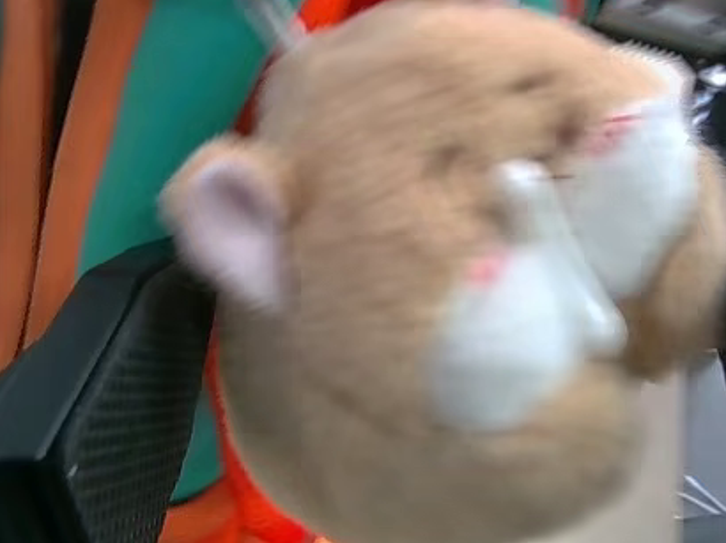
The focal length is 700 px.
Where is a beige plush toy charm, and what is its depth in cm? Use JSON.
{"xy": [468, 260], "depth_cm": 7.4}
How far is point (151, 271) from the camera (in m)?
0.078
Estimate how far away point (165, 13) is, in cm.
9.2
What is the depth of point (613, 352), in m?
0.079
